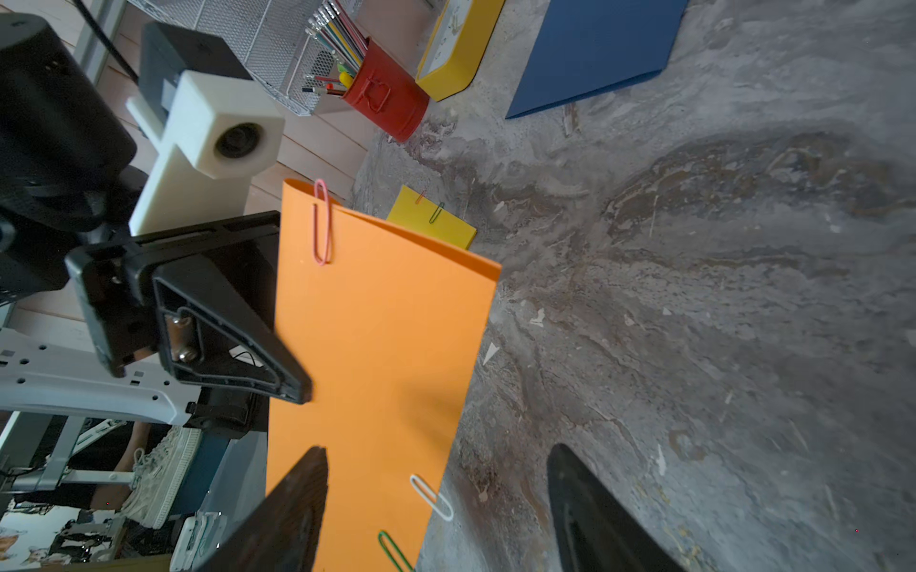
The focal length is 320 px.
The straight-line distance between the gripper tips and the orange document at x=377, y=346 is 4.4 cm.
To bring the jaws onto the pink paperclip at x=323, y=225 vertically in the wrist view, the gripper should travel 5.3 cm up.
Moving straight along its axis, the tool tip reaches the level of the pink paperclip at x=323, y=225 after 5.0 cm.
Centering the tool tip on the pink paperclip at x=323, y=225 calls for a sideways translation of 4.3 cm to the left.
